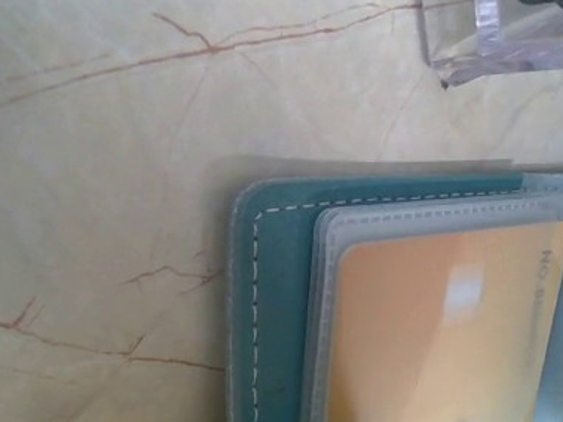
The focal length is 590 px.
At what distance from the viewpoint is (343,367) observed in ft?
0.27

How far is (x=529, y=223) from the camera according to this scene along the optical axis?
0.10 m

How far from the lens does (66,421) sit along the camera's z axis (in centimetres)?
7.2

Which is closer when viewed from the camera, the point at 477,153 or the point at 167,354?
the point at 167,354

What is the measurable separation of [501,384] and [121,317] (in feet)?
0.23

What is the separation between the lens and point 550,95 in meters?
0.11

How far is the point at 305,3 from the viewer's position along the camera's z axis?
0.251 feet

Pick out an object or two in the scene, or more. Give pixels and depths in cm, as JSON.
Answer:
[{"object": "tan card", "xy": [435, 348], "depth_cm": 9.3}, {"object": "open teal holder", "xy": [269, 303], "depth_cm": 7.7}]

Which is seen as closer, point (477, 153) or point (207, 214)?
point (207, 214)

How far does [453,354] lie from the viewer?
9.5 cm

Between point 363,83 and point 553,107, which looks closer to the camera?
point 363,83

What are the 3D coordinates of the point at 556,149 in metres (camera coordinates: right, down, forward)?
(0.053, -0.012, 0.112)

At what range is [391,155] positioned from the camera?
9.0 cm

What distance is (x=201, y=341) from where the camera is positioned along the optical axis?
80 mm

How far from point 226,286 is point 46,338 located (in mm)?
24

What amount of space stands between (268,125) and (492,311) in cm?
5.2

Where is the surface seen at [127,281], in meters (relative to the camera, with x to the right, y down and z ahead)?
(-0.019, 0.009, 0.072)
